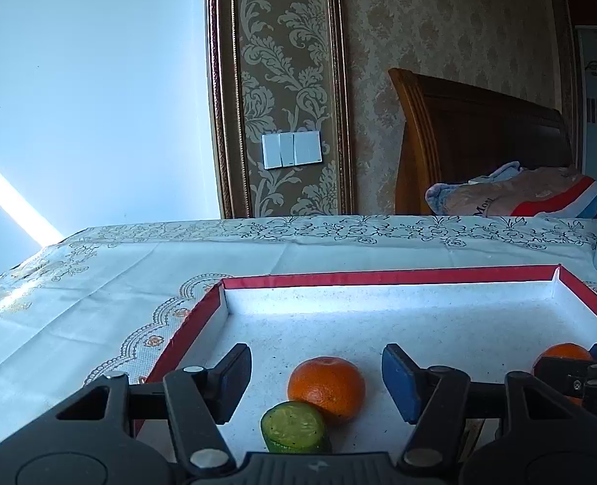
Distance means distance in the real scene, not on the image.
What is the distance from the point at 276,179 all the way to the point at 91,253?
537mm

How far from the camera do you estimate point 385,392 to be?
0.210 meters

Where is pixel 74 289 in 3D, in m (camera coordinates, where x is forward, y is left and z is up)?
(0.395, 0.283, -0.055)

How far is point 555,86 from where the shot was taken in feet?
6.527

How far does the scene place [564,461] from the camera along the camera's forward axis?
45mm

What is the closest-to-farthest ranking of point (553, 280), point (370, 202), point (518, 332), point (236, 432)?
point (236, 432), point (518, 332), point (553, 280), point (370, 202)

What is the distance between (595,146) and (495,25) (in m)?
2.019

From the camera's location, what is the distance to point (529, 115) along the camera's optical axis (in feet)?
5.380

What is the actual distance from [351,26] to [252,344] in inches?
43.20

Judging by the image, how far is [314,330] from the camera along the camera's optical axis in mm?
282

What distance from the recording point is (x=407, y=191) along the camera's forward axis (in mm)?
1198

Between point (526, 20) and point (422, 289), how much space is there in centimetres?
236.9

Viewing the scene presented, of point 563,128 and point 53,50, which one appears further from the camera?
point 563,128

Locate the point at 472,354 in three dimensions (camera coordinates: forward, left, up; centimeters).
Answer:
(23.0, -12.4, -7.9)

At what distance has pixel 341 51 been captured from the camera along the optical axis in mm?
965

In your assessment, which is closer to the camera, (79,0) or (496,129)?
(79,0)

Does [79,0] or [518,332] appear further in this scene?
[79,0]

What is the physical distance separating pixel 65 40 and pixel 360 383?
0.943 m

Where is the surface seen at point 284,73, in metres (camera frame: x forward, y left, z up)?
(0.889, 0.041, 0.447)

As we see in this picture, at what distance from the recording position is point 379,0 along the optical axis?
105.1cm

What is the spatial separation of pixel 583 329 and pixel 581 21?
3.785 metres

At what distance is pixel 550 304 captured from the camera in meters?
0.274

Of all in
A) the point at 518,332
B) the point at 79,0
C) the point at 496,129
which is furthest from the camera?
the point at 496,129
